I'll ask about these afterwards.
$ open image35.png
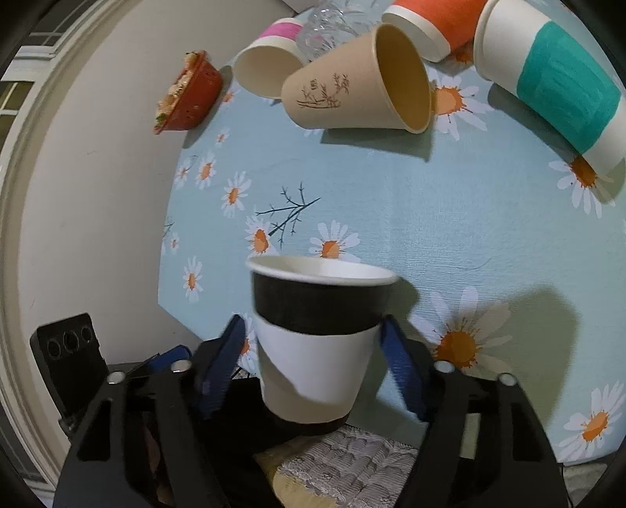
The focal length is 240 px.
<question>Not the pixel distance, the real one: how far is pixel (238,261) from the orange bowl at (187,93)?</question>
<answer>~0.299 meters</answer>
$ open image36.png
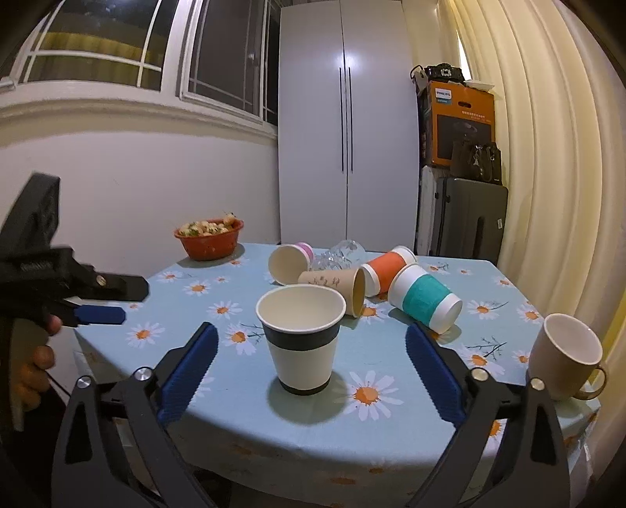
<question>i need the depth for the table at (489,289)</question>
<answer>~0.374 meters</answer>
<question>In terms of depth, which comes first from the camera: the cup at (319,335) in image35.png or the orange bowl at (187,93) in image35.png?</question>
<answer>the cup</answer>
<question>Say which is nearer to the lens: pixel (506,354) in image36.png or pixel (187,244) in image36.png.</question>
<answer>pixel (506,354) in image36.png</answer>
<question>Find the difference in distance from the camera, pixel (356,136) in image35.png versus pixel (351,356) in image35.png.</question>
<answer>~0.062 meters</answer>
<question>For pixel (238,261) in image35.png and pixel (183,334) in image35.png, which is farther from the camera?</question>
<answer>pixel (183,334) in image35.png</answer>
